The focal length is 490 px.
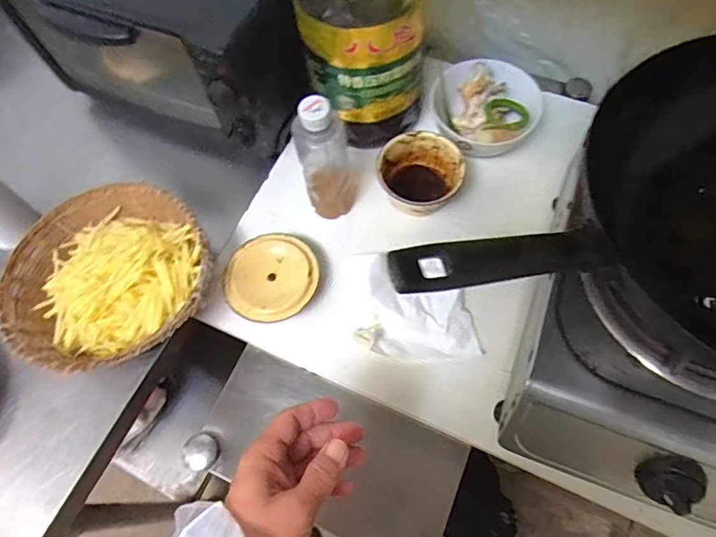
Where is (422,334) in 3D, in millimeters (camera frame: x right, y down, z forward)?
(75, 78, 571)

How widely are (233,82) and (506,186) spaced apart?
372 mm

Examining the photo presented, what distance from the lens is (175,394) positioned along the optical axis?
48.20 inches

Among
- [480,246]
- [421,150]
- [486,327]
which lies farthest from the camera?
[421,150]

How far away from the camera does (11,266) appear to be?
596 mm

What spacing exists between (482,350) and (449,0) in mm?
502

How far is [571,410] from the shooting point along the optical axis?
1.497ft

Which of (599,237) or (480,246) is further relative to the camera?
(599,237)

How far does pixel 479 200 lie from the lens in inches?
26.49

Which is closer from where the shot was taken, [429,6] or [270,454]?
[270,454]

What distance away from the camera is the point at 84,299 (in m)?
0.566

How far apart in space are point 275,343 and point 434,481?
250mm

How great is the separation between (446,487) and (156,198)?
1.604 ft

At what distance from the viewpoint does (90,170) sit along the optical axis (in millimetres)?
811

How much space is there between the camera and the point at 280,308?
0.573m

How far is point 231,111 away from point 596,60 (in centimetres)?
51.1

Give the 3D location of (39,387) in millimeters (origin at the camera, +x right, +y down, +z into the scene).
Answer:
(-403, 150, 619)

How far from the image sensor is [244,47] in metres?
0.542

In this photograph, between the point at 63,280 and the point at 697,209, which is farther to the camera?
the point at 63,280

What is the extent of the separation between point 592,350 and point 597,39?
0.469m

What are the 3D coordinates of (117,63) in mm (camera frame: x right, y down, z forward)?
(-336, -286, 684)

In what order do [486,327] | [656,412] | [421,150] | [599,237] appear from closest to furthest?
[599,237] → [656,412] → [486,327] → [421,150]

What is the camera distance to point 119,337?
1.824 feet
